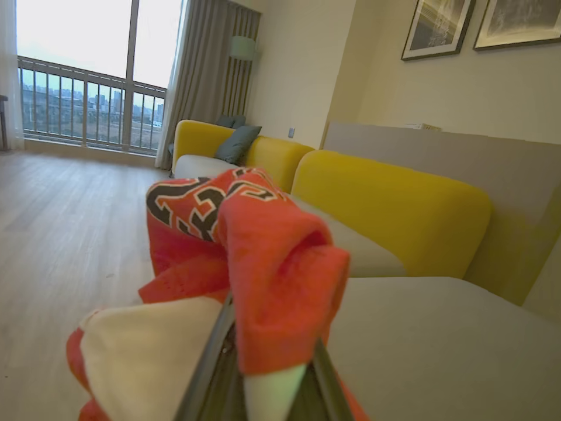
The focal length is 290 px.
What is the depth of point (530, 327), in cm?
66.9
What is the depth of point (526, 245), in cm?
100.3
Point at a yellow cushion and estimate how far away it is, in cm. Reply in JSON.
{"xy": [420, 212], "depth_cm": 110.6}
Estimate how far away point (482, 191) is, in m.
1.076
